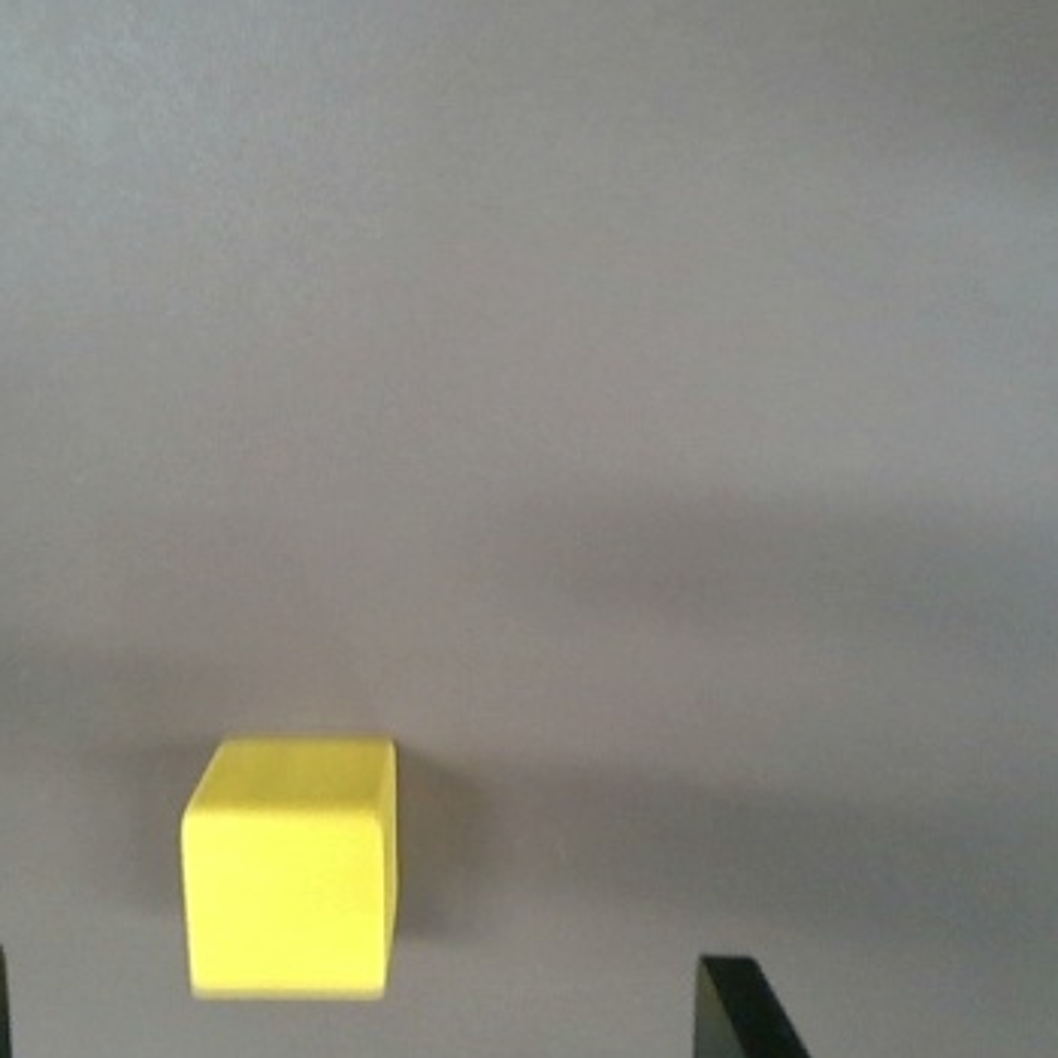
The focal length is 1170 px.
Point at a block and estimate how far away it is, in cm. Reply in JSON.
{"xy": [288, 869], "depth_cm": 28.4}
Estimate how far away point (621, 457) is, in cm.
30.7
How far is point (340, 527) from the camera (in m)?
0.314
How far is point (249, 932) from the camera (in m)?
0.288
